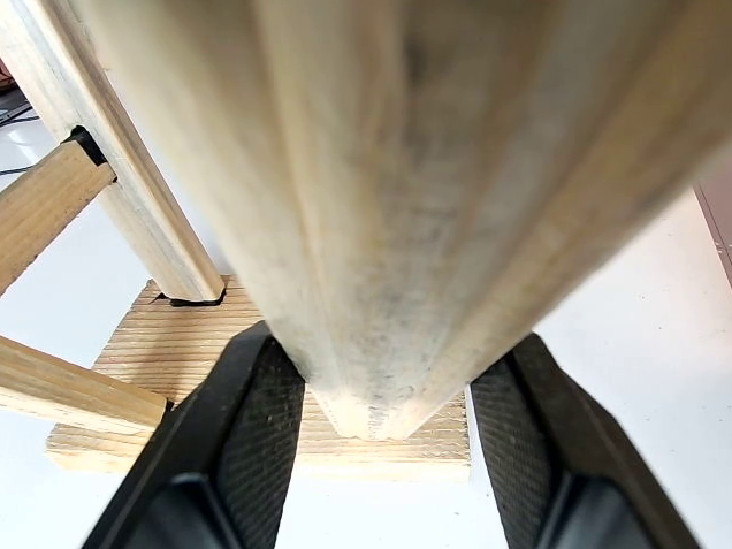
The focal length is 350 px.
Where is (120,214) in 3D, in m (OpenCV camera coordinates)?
(-0.129, -0.031, 0.190)

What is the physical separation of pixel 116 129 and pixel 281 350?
14.6 centimetres

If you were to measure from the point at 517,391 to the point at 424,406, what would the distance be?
0.031m

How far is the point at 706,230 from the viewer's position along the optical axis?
0.302 metres

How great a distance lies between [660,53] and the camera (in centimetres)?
3.1

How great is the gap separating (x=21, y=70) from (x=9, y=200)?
0.187ft

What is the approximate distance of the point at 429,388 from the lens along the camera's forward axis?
0.075 metres

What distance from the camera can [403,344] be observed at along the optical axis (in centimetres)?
6.1

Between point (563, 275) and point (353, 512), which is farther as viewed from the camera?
point (353, 512)

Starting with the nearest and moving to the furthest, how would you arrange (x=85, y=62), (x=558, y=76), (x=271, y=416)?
1. (x=558, y=76)
2. (x=271, y=416)
3. (x=85, y=62)

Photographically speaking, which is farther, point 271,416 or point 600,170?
point 271,416

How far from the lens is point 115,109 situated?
0.514 ft

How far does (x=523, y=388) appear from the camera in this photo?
0.060 metres

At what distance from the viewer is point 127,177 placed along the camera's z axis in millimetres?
171

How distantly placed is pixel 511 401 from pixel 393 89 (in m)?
0.056

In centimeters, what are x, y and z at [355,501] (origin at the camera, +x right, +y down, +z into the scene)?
(-0.6, 11.5, 17.0)

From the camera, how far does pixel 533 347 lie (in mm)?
68

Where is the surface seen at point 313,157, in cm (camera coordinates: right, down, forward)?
(-0.6, -1.2, 3.8)

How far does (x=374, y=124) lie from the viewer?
35mm

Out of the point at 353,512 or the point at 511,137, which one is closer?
the point at 511,137

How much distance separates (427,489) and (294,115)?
0.188 meters

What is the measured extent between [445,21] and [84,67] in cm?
17.2

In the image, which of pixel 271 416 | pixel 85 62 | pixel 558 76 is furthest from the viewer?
pixel 85 62
